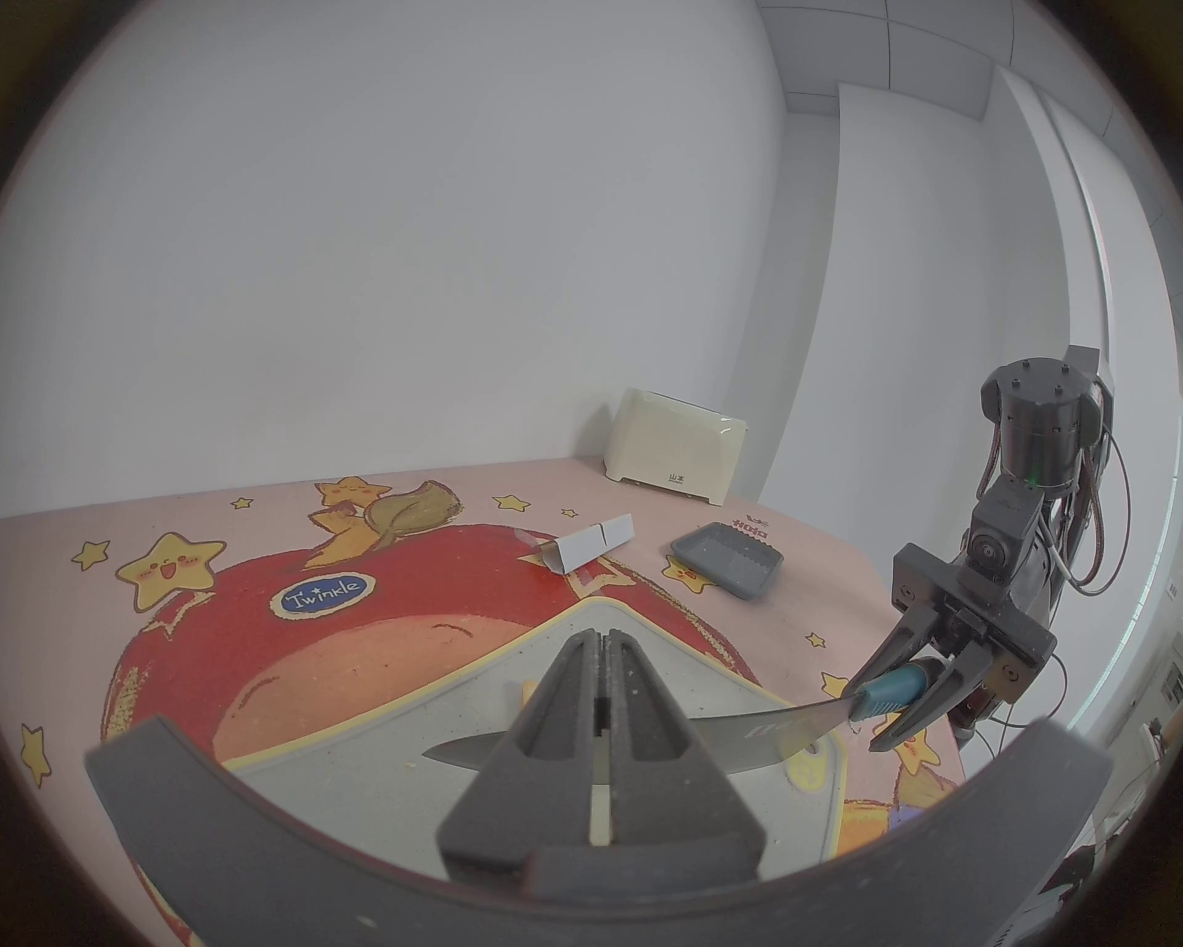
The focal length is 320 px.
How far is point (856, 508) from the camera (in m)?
1.108
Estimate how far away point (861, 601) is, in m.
0.331
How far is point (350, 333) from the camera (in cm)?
24.9
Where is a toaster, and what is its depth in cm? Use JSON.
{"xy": [667, 442], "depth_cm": 55.2}
